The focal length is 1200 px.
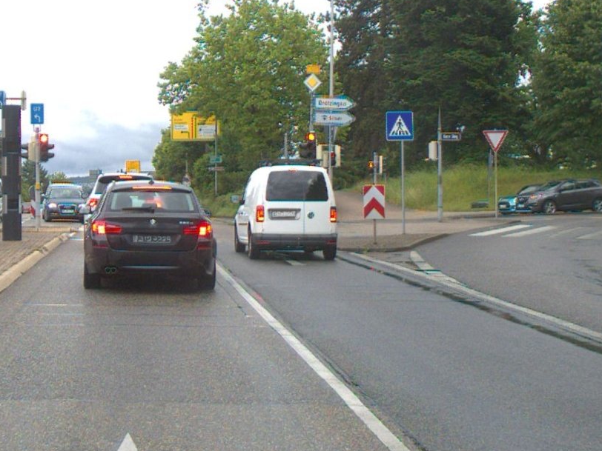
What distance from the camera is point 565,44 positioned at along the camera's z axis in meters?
70.3

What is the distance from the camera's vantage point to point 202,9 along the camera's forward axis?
232 feet

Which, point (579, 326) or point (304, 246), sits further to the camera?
point (304, 246)

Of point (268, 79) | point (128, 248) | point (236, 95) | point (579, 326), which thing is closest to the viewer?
point (579, 326)

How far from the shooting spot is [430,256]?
24.8 meters

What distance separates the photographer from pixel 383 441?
23.6 feet

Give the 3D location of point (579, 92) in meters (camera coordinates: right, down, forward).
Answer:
(15.68, -7.21, 69.71)

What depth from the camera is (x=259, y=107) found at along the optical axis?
68.2 m

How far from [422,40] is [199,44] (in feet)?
51.2

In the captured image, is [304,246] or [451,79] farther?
[451,79]

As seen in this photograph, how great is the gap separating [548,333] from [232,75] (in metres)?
58.4

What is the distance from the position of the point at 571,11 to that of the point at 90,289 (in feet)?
192

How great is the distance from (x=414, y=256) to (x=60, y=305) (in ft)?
39.3

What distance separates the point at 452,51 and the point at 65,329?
217 ft

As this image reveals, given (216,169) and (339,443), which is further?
(216,169)

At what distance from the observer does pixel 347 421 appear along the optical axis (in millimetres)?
7706

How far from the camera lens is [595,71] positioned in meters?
68.9

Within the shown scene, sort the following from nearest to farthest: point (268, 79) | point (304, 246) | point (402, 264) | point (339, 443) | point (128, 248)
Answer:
point (339, 443) → point (128, 248) → point (402, 264) → point (304, 246) → point (268, 79)

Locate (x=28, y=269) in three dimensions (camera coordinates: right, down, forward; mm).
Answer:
(-4416, 681, 19171)

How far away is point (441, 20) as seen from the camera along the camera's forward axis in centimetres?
7837

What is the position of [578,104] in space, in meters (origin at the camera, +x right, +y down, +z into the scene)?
(15.70, -6.57, 69.89)

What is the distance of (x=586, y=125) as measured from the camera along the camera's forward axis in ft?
232

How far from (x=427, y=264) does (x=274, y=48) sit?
46644 mm
